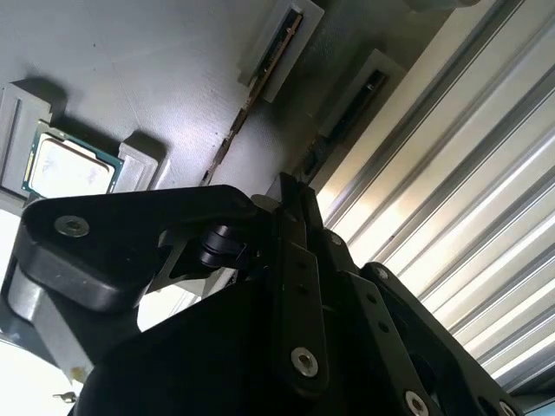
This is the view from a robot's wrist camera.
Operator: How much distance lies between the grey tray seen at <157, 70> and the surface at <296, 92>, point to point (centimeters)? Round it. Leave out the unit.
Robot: 6
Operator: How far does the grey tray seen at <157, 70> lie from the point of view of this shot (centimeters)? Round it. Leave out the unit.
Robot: 14
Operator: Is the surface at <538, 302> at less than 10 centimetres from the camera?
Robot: nope
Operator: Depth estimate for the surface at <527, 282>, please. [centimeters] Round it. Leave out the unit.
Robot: 20
